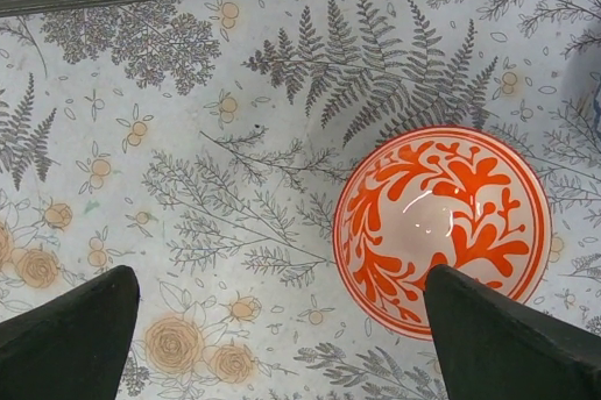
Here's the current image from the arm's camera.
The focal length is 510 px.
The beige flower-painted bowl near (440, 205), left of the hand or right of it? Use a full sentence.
The beige flower-painted bowl near (440, 205) is positioned to the gripper's right.
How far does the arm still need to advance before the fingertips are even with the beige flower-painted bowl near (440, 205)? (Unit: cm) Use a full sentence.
Along where the gripper points, the separation between its tips and the beige flower-painted bowl near (440, 205) is 12.1 cm.
